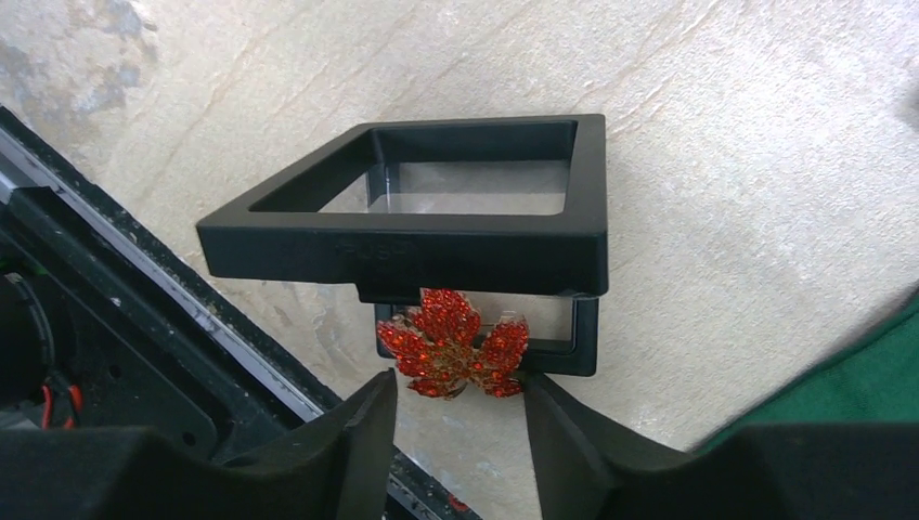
hand lateral shift for the green cloth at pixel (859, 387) - Right 4.2 inches
